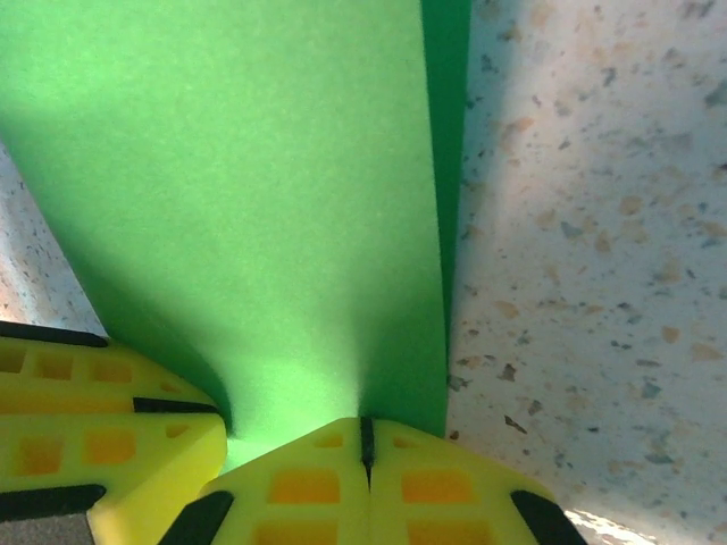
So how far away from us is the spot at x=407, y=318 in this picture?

7.6 centimeters

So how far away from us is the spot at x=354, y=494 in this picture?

6.2 centimeters

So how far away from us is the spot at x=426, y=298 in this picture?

7.3 centimeters

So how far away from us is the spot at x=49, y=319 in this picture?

15.0 centimeters

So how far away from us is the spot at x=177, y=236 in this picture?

9.5 centimeters

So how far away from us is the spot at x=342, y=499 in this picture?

6.2 centimeters

